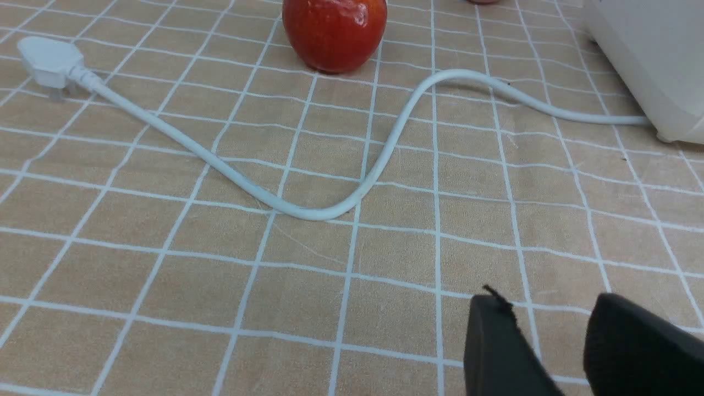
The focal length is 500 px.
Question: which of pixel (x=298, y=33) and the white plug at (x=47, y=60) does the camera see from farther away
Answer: pixel (x=298, y=33)

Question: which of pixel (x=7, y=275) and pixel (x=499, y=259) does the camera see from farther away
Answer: pixel (x=499, y=259)

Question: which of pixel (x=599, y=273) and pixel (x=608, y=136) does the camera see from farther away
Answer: pixel (x=608, y=136)

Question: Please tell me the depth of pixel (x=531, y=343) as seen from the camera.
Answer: ~0.237 metres

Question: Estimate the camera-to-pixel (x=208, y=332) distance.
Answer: ~0.212 metres

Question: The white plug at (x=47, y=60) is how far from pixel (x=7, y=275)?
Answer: ~0.152 metres

